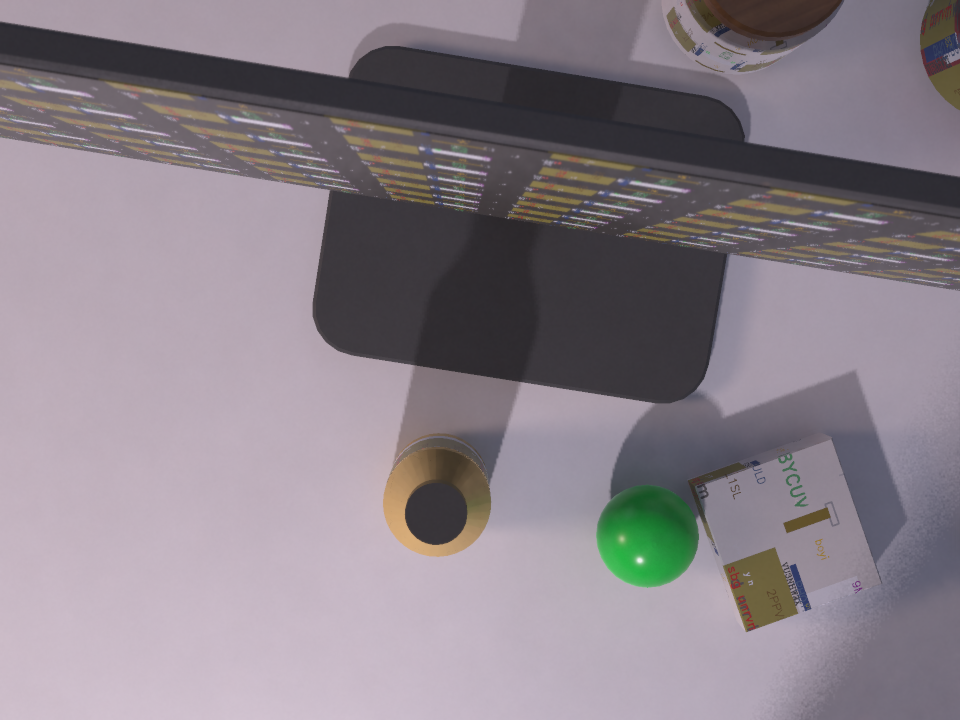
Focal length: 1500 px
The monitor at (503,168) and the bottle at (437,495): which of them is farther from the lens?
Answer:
the bottle
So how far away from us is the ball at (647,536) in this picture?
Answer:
78.0 centimetres
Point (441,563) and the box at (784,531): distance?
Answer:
18.9 centimetres
